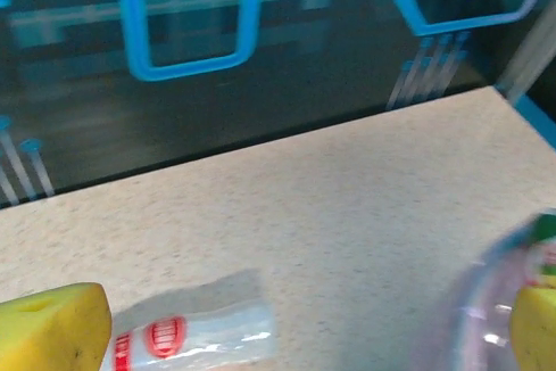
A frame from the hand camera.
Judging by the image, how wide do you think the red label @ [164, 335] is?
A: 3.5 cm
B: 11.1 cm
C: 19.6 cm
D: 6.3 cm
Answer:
A
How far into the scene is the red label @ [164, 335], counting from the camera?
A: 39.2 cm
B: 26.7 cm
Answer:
A
